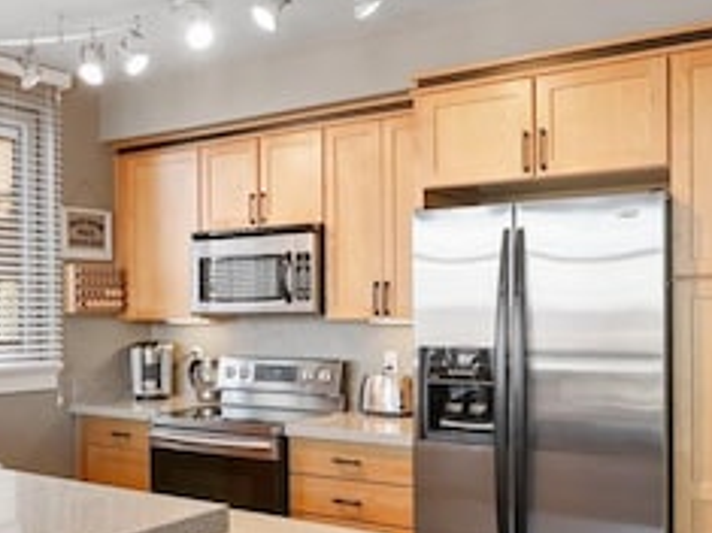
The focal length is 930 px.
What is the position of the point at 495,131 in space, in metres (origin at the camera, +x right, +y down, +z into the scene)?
(0.51, -0.51, 3.71)

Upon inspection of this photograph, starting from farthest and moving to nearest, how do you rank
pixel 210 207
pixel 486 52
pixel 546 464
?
pixel 210 207 → pixel 486 52 → pixel 546 464

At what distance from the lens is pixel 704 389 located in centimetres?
331

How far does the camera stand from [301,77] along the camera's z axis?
452 cm

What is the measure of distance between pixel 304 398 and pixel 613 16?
2.21 m

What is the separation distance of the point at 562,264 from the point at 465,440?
2.46ft

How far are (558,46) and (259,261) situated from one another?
1.67 metres

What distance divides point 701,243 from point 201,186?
2.46m

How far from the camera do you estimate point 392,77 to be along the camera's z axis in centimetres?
427

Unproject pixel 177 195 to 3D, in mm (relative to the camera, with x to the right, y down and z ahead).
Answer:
(-970, -379, 4877)

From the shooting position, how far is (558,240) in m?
3.41

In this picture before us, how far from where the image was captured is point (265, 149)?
4620mm

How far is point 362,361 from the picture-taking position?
4.65m

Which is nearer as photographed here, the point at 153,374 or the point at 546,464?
the point at 546,464

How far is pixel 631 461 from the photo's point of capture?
10.8 feet

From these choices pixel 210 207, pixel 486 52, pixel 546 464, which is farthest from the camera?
pixel 210 207

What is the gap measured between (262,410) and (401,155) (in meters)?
1.47

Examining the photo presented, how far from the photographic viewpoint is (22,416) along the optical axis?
4446 mm

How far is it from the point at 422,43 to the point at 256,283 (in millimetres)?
1351

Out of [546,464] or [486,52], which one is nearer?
[546,464]

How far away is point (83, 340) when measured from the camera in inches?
192

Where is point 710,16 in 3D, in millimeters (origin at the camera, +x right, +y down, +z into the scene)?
(1220, -879, 3562)

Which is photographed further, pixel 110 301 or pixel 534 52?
pixel 110 301
